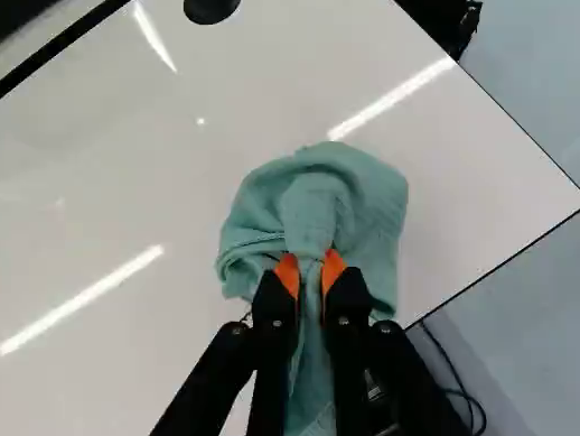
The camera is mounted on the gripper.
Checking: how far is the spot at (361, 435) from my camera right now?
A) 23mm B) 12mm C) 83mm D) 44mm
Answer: C
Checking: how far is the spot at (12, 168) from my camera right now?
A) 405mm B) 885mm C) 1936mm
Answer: A
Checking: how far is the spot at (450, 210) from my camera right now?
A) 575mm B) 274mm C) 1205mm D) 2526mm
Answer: B
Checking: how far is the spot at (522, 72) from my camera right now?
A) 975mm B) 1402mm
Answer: A
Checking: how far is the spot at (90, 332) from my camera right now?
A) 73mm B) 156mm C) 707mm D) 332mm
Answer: D
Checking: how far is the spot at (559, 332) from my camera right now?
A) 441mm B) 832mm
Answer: B
